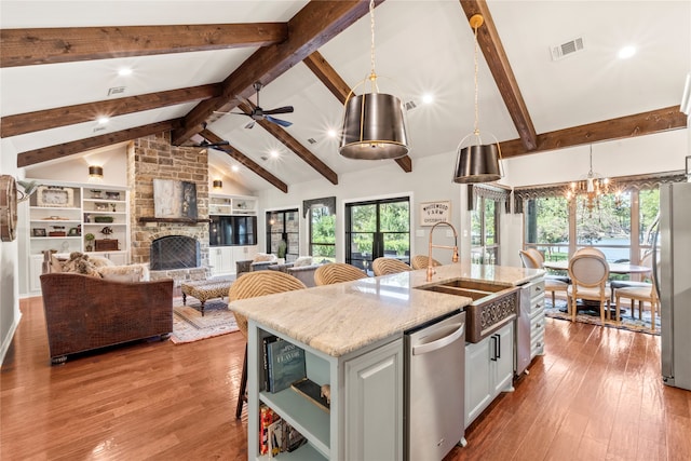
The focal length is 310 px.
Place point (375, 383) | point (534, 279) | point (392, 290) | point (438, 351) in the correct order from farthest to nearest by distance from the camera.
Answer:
point (534, 279) → point (392, 290) → point (438, 351) → point (375, 383)

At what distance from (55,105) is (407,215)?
5.73 m

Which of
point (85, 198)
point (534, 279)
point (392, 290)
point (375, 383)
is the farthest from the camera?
point (85, 198)

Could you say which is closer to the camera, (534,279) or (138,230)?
(534,279)

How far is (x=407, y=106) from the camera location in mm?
5016

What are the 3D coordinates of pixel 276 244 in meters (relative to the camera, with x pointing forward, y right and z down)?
(9.98, -2.20, 0.45)

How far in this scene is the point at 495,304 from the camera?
2.07 metres

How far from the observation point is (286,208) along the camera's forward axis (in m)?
9.41

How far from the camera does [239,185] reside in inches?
400

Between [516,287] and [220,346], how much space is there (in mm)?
3059

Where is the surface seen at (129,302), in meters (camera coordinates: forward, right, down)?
(3.39, -2.36, 0.79)

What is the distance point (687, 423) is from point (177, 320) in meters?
5.29

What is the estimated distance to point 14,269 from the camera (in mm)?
4309

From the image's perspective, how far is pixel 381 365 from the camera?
1.31 m

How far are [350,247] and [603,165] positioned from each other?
17.6ft

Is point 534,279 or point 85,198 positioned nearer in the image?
point 534,279

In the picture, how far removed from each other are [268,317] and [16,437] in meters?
2.01

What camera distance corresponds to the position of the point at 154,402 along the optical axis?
93.7 inches

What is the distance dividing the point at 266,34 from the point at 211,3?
0.86 m

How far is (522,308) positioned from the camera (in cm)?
255

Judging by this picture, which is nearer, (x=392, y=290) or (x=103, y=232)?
(x=392, y=290)

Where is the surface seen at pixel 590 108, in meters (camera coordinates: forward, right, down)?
(4.29, 3.37, -1.68)

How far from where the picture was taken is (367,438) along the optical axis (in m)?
1.26
